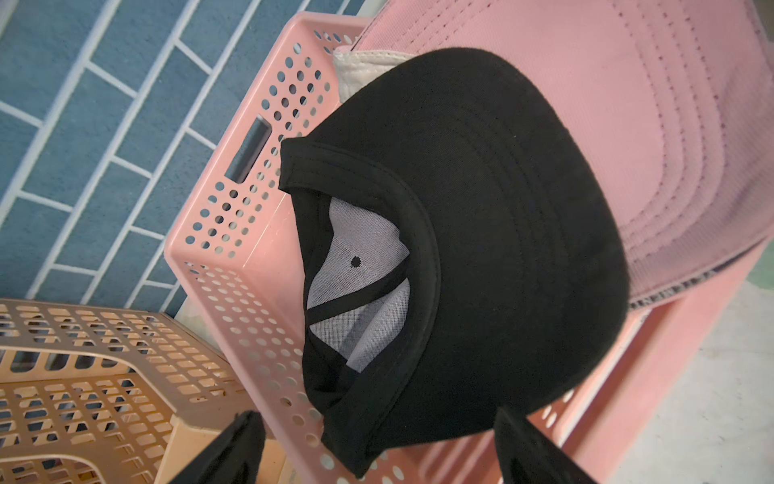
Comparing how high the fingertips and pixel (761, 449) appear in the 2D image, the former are higher.
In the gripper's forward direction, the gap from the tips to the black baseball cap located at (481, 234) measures 4.3 centimetres.
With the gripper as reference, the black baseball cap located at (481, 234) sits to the right.
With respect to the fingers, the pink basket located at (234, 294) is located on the left.
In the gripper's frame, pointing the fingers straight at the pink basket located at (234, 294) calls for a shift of 13.8 centimetres left and 5.7 centimetres down.
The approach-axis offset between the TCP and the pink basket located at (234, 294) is 15.5 centimetres.
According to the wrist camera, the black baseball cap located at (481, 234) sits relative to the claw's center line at 4.5 centimetres up.
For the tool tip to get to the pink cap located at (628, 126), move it 9.4 centimetres right, 8.4 centimetres up and 4.9 centimetres forward.
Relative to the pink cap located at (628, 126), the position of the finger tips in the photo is lower.
